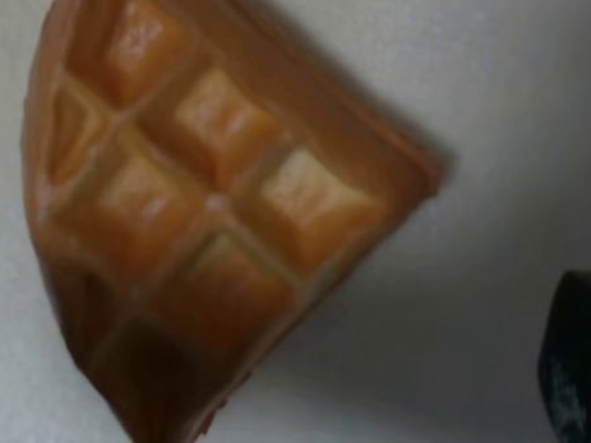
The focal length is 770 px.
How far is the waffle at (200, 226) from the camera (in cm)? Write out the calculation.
Physical size ≈ 6.9 cm
Edges: (30, 76), (303, 317)
Apparent size = √((303 - 30)² + (317 - 76)²) = 364 px
Depth = focal length × physical size / apparent size = 770 × 6.9 / 364 = 14.6 cm
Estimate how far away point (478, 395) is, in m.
0.180
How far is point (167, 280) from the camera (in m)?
0.146
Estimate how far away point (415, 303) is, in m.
0.177
